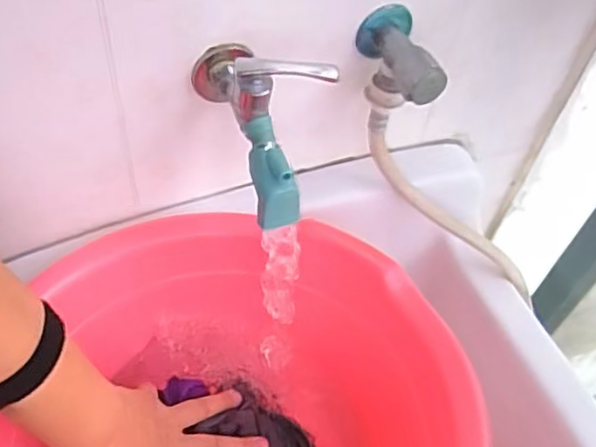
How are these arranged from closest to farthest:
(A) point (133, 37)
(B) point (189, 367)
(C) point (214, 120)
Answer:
(A) point (133, 37)
(C) point (214, 120)
(B) point (189, 367)

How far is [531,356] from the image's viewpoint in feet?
2.199

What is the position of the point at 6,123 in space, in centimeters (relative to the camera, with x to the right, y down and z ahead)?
(-20.6, -7.0, 46.6)

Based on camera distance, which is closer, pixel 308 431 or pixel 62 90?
pixel 62 90

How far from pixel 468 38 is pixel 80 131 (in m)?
0.344

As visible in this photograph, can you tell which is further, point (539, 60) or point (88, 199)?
point (539, 60)

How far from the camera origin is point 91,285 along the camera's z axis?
1.814ft

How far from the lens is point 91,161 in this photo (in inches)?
20.82

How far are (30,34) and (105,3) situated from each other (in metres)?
0.052

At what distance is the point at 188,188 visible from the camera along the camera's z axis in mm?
601

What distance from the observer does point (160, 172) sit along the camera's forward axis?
1.874 feet

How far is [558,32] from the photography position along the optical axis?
0.628 m

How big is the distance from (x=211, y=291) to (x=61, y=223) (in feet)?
0.487

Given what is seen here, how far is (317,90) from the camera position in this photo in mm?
576

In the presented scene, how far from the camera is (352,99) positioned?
0.586 meters

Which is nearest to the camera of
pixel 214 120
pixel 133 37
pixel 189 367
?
pixel 133 37

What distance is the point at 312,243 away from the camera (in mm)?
571

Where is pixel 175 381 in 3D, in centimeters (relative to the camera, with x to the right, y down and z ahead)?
(-11.1, 14.3, 58.6)

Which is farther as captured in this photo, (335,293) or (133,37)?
(335,293)

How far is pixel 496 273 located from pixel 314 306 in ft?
0.786

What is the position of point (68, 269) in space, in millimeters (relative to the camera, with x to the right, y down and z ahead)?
(-190, 38, 538)

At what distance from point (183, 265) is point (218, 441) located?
159mm

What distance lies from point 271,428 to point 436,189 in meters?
0.288
